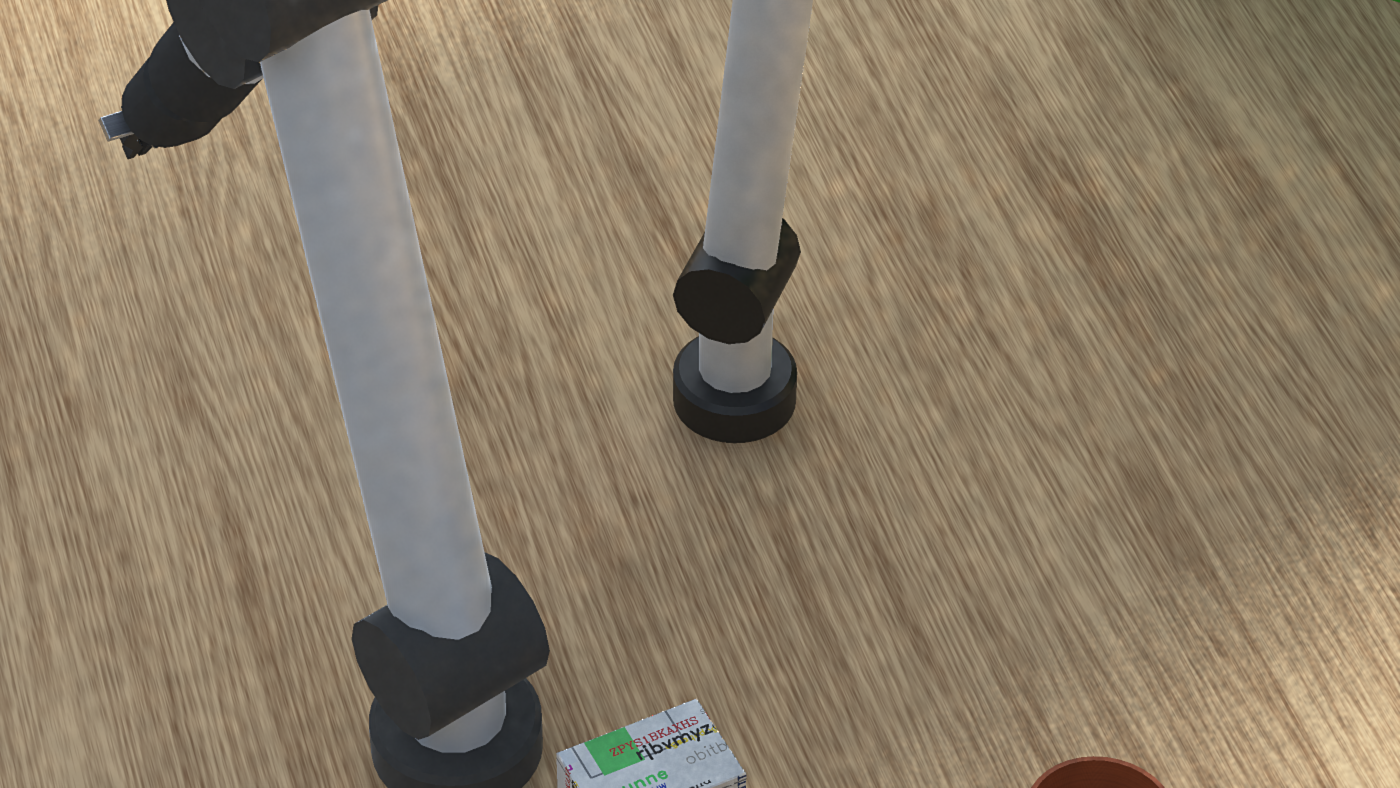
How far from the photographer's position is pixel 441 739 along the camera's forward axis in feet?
6.934

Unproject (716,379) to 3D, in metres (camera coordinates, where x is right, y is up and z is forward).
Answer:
(0.011, 0.010, 2.340)

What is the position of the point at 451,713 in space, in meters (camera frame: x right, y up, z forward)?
(-0.149, -0.191, 2.067)

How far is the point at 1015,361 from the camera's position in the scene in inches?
95.19

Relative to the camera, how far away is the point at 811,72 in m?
2.638

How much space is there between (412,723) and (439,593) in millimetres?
96

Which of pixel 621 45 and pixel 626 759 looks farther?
pixel 621 45

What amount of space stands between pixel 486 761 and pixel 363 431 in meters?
0.258

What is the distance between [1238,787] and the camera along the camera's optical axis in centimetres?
215.3

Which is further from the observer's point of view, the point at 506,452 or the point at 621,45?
the point at 621,45

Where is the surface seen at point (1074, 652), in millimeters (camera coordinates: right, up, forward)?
(242, -167, 2229)

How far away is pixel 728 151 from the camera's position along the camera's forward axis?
2.195 meters

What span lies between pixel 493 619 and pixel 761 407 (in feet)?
1.114

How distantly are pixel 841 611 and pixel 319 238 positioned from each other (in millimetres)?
519

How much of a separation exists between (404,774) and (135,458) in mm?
360

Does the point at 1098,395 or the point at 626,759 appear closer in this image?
the point at 626,759

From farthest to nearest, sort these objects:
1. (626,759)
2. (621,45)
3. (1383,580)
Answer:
(621,45)
(1383,580)
(626,759)

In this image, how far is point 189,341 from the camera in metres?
2.425

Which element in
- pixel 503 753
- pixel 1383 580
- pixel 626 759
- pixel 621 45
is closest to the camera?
pixel 626 759

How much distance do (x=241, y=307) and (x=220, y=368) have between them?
0.062 m

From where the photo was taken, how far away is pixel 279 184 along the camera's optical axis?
100.10 inches

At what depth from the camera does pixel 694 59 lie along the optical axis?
2648 mm

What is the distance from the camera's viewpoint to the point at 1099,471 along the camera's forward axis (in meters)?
2.343
